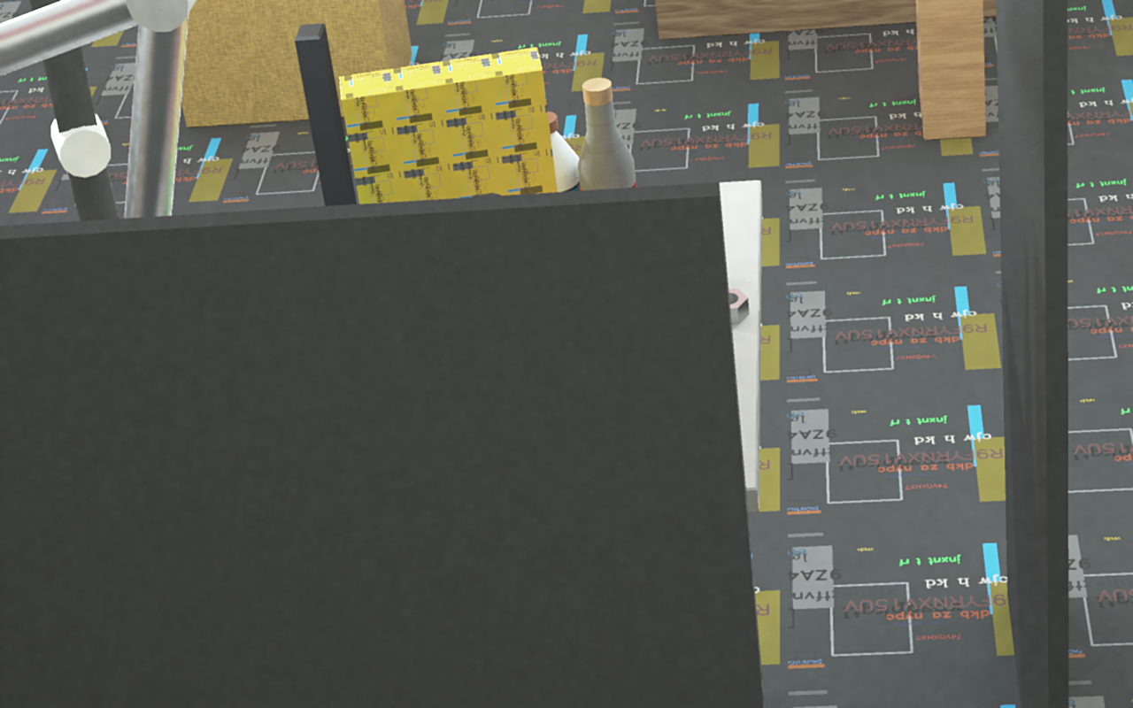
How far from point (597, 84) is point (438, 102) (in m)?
0.188

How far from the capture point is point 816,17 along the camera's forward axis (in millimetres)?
4633

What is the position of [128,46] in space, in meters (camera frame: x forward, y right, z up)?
(4.909, -0.840, 0.591)

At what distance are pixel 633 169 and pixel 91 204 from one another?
1.935 ft

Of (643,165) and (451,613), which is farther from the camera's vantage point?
(643,165)

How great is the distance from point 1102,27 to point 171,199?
2.483 meters

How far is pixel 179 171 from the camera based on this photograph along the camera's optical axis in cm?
445.6

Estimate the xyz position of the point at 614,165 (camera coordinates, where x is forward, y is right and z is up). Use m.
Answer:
(2.690, 0.051, 0.199)

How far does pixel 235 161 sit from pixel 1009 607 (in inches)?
71.41

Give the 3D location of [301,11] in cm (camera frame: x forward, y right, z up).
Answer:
(444.5, -46.1, 59.5)

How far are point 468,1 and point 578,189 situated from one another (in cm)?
223.2

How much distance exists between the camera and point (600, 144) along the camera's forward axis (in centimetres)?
268.3

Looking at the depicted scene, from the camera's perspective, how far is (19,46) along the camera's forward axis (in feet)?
7.843

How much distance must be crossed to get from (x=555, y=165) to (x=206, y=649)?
79.7 cm

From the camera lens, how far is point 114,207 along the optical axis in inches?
109.94

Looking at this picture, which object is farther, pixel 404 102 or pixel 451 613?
pixel 404 102

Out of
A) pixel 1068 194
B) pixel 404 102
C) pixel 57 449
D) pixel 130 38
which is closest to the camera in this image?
pixel 57 449

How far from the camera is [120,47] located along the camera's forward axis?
4910mm

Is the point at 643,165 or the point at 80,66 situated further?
the point at 643,165

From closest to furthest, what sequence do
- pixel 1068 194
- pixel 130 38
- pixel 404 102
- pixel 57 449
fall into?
1. pixel 57 449
2. pixel 404 102
3. pixel 1068 194
4. pixel 130 38

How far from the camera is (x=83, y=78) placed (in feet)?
8.868

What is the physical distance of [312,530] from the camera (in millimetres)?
2050

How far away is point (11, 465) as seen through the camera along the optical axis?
6.676 ft
